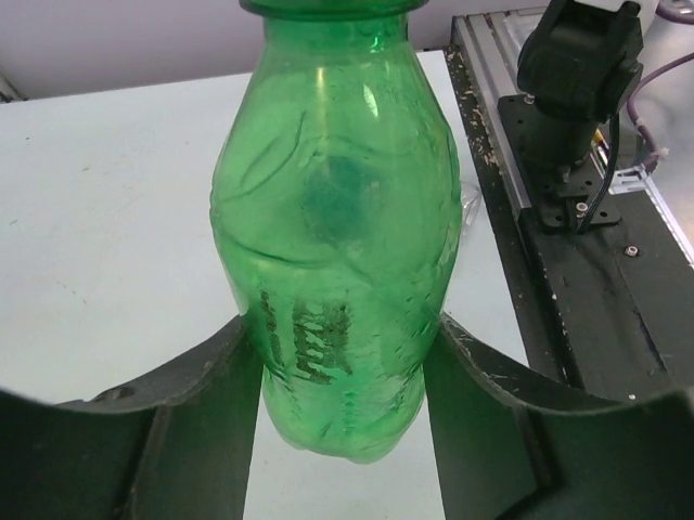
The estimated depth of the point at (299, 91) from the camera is 0.08 metres.
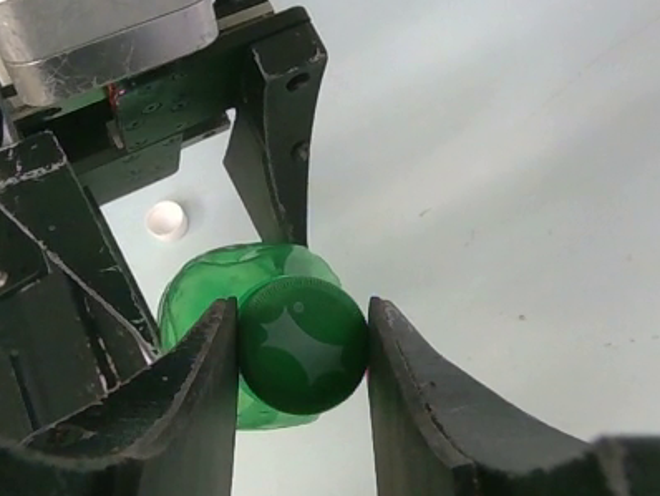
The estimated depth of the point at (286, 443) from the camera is 0.44 metres.
